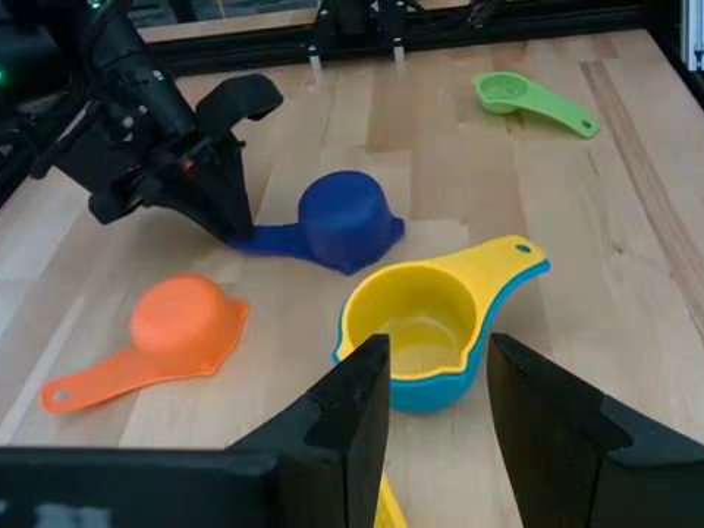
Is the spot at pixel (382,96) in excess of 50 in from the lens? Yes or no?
No
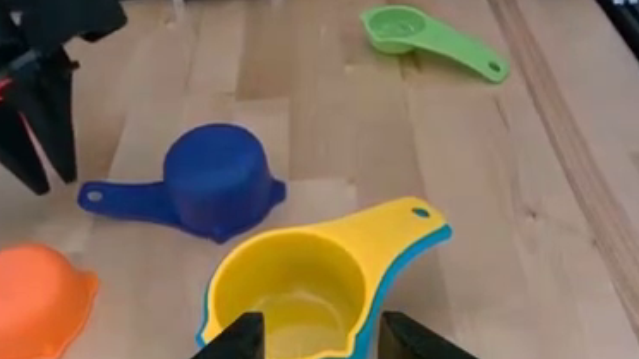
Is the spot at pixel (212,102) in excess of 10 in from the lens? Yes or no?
Yes
